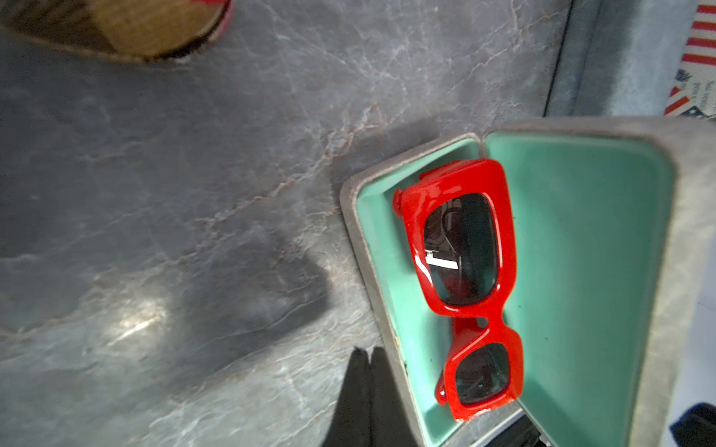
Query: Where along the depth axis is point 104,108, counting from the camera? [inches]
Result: Approx. 2.7 in
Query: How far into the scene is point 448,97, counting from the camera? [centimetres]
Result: Approx. 11.7 cm
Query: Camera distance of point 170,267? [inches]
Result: Approx. 3.2 in
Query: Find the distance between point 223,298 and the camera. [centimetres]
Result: Approx. 9.1 cm
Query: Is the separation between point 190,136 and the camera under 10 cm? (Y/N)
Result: Y
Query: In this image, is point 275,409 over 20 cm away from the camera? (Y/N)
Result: N
